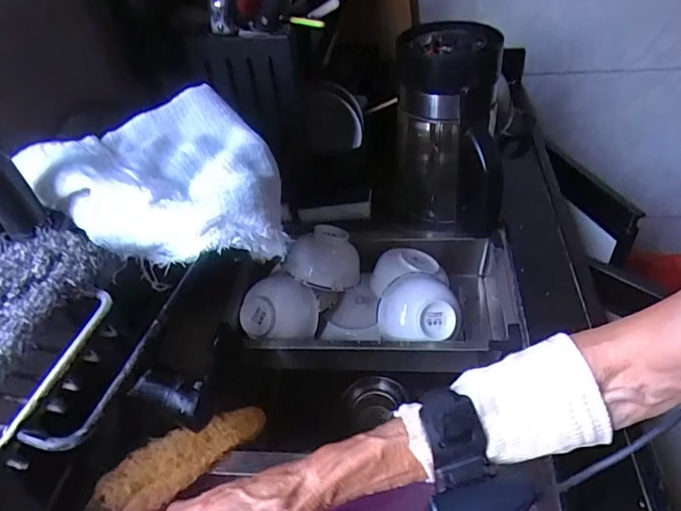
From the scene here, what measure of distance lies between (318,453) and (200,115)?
280 mm

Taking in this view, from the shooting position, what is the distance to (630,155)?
1208 mm

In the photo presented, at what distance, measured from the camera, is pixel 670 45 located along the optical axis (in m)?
1.014

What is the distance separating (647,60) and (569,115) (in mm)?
196

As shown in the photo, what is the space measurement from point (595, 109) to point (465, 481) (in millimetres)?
1130

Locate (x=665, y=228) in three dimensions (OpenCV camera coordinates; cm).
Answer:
(92.9, -7.8, 132.0)

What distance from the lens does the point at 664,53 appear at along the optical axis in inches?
40.50

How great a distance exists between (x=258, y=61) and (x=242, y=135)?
0.196 meters

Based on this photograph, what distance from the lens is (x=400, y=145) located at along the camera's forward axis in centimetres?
81.8

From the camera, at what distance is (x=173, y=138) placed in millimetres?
396

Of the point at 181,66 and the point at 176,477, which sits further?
the point at 181,66

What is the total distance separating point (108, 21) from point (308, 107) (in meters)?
0.248

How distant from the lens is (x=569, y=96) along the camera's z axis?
1112mm

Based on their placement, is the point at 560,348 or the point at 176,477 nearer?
the point at 560,348

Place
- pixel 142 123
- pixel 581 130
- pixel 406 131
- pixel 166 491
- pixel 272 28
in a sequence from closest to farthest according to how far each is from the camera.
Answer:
pixel 142 123 < pixel 166 491 < pixel 272 28 < pixel 406 131 < pixel 581 130

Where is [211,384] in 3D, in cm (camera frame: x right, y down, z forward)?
(-16.8, 16.9, 64.4)

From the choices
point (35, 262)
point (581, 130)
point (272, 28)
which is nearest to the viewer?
point (35, 262)

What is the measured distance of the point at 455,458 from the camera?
309 mm

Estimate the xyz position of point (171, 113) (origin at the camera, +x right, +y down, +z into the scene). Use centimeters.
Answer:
(-13.7, -11.6, 40.2)

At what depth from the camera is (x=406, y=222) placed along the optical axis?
0.750m

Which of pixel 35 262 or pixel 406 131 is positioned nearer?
pixel 35 262

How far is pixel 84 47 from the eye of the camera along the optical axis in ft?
1.846

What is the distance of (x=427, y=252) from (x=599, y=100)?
0.760 meters
